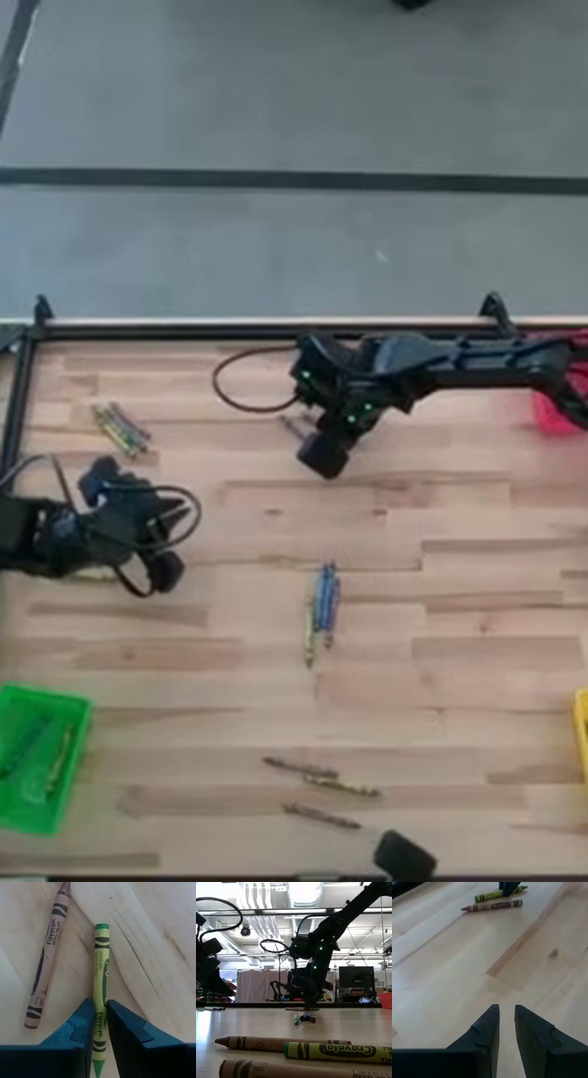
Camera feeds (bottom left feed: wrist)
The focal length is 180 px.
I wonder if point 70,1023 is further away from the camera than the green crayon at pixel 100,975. No
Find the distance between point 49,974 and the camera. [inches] About 4.0 in
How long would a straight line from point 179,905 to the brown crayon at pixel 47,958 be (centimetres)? About 8.5 cm
